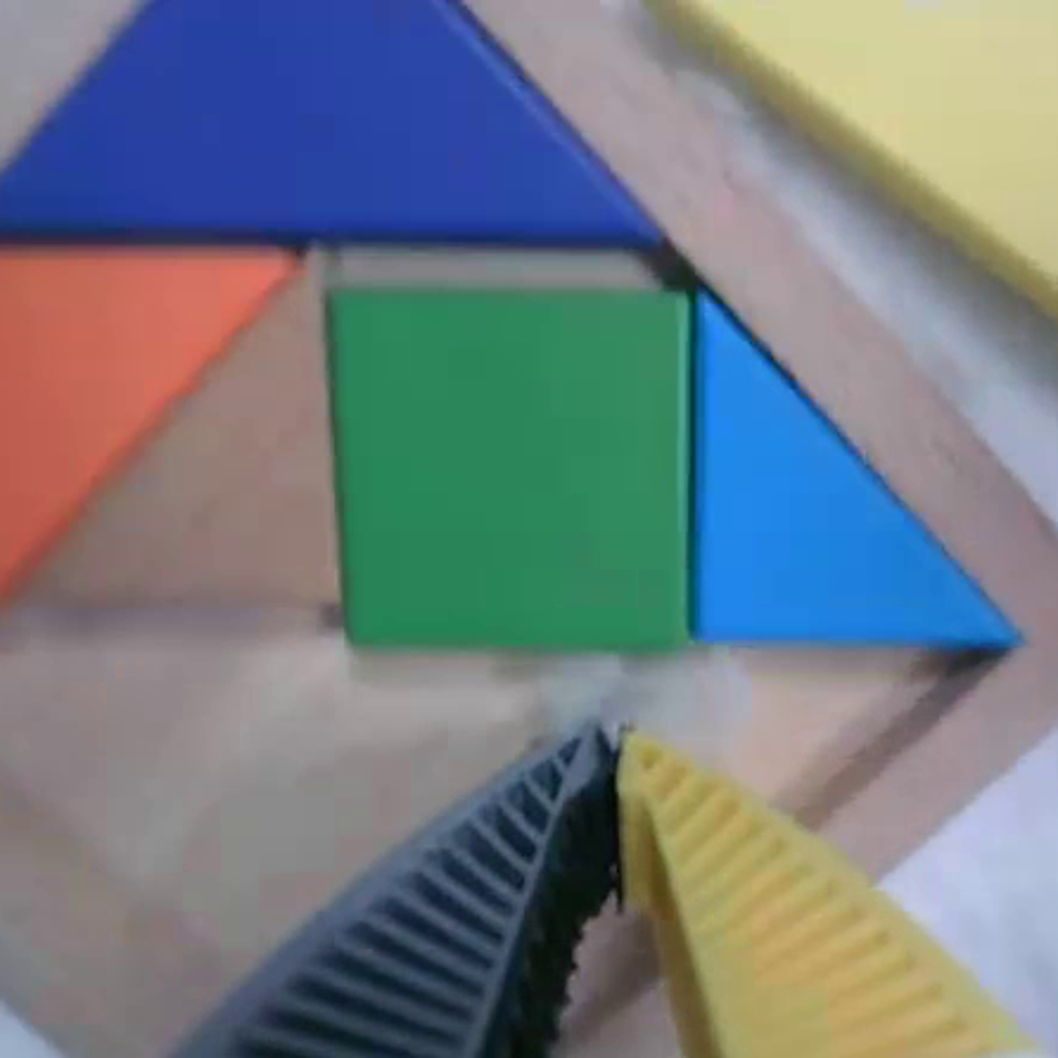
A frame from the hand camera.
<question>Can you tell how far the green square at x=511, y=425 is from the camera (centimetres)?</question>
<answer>10.5cm</answer>
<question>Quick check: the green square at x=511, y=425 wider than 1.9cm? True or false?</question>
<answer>true</answer>
